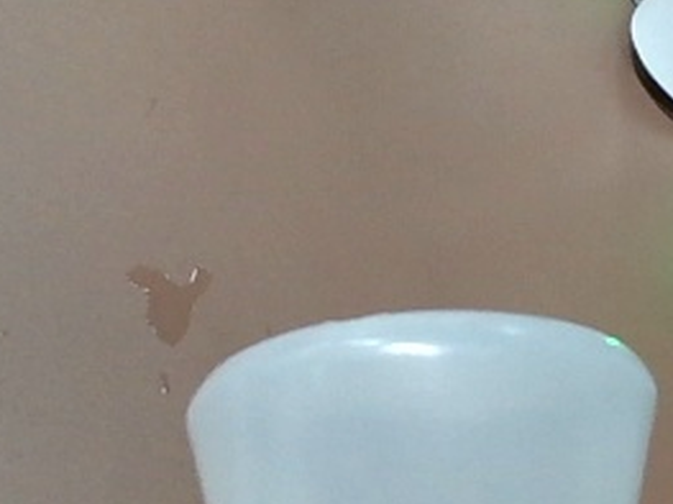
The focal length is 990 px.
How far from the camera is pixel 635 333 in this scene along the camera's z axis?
46.8cm

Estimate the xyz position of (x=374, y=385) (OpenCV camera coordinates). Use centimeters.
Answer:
(0.5, 1.8, 13.5)

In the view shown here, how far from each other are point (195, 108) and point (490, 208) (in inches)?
5.91

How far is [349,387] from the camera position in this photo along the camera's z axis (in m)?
0.136

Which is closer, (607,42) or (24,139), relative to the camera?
(24,139)

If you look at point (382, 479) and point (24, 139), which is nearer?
point (382, 479)

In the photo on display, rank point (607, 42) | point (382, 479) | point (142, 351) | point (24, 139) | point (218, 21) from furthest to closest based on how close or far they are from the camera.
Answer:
point (607, 42)
point (218, 21)
point (24, 139)
point (142, 351)
point (382, 479)

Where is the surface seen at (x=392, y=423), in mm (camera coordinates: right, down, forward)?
(8, 23, 133)

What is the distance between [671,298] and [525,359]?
0.382 meters

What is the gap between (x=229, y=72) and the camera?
0.519m

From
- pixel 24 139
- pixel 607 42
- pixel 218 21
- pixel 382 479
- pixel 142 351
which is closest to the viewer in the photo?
pixel 382 479

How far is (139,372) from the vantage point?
0.402m

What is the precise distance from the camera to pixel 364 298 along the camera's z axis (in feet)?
1.467

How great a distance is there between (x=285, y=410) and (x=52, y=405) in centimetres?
26.7

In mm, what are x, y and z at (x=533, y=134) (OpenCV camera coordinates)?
(109, -65, 545)

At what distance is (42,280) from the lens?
420 millimetres

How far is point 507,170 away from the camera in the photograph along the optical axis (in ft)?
1.712

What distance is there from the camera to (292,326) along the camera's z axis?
430 mm

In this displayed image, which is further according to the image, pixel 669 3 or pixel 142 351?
pixel 669 3

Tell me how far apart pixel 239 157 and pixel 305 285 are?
0.078 m

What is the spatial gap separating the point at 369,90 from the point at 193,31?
93 mm

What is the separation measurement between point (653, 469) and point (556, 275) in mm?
110

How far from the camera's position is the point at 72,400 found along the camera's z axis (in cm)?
38.9
